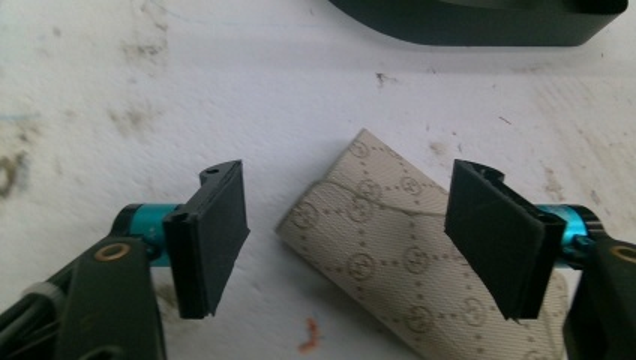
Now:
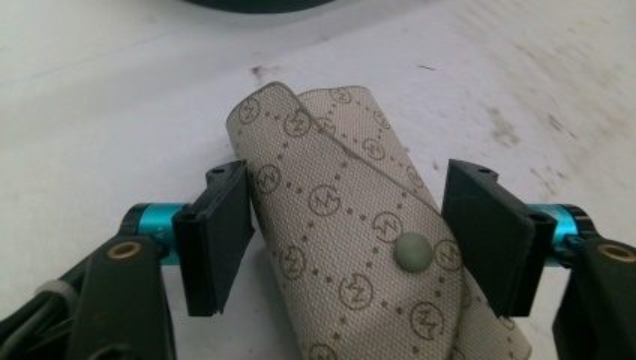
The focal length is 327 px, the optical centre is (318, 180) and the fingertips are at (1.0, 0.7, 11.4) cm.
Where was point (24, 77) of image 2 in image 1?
[217, 22]
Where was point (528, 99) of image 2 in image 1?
[578, 172]
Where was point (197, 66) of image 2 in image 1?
[337, 57]
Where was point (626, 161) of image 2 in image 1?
out of view
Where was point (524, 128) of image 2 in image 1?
[570, 192]
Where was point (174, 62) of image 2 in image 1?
[322, 48]
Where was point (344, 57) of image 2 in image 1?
[445, 90]
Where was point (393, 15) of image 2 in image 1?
[488, 73]
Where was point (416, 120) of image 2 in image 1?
[489, 155]
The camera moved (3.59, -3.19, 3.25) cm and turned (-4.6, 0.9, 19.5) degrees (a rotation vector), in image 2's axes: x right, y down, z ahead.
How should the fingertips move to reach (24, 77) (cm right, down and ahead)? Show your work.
Match in image 1: (217, 22)
Lens distortion: small
Without the rotation = (217, 22) rotated by (4.6, -0.9, -19.5) degrees = (154, 34)
Parallax in x = 154 − 24 = 130 px
Pixels from centre = 154 − 318 = -164 px
Depth = (focal length × move right − pixels from centre × move ahead) / parallax = (327 × 3.59 − (-164) × 3.25) / 130 = (1173.93 − (-533)) / 130 = 1706.93 / 130 = 13.1 cm
Right of the camera = (x − centre x) × depth / focal length = (24 − 318) × 13.1 / 327 = -11.8 cm
Down from the camera = (y − centre y) × depth / focal length = (77 − 180) × 13.1 / 327 = -4.1 cm
From the fingertips = (right, down, depth) − fingertips = (-11.8, -4.1, 13.1) − (1.0, 0.7, 11.4) = (-12.8, -4.8, 1.7) cm
Is that point where the fingertips would close? no
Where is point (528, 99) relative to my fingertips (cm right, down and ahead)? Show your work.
Match in image 1: (578, 172)
Lens distortion: small
Without the rotation = (578, 172) rotated by (4.6, -0.9, -19.5) degrees = (552, 60)
Parallax in y = 60 − 99 = -39 px
Pixels from centre = 60 − 180 = -120 px
Depth = (focal length × move down − pixels from centre × move ahead) / parallax = (327 × (-3.19) − (-120) × 3.25) / (-39) = (-1043.13 − (-390)) / (-39) = -653.13 / (-39) = 16.7 cm
Right of the camera ≈ 10.9 cm
Down from the camera ≈ -4.2 cm
From the fingertips = (right, down, depth) − fingertips = (10.9, -4.2, 16.7) − (1.0, 0.7, 11.4) = (9.9, -4.9, 5.3) cm
Is that point where the fingertips would close? no
